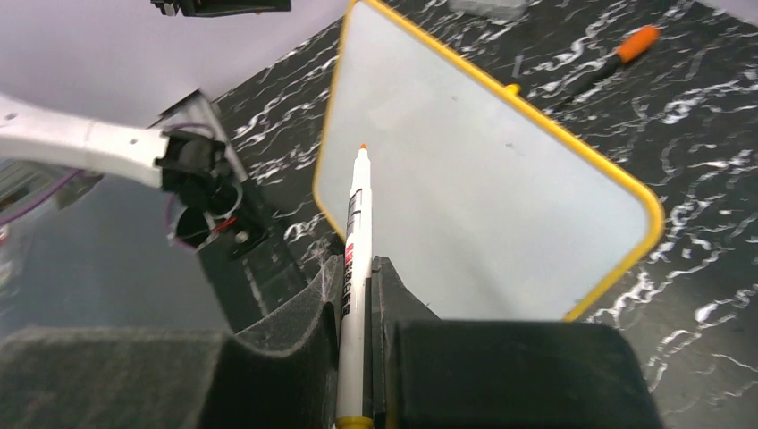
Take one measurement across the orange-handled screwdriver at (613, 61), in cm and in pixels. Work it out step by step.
Actual size ≈ 16.8 cm
Endpoints: (559, 106), (656, 28)
Size in the image = sqrt((656 - 559)^2 + (106 - 28)^2) = 124 px
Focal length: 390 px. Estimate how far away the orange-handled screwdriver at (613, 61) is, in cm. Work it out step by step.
Distance = focal length * actual size / size in the image = 390 * 16.8 / 124 = 52.8 cm
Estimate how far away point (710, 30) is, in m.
0.538
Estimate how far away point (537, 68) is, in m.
0.588
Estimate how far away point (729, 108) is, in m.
0.481
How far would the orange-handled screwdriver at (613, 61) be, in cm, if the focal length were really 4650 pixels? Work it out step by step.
Distance = focal length * actual size / size in the image = 4650 * 16.8 / 124 = 630.0 cm
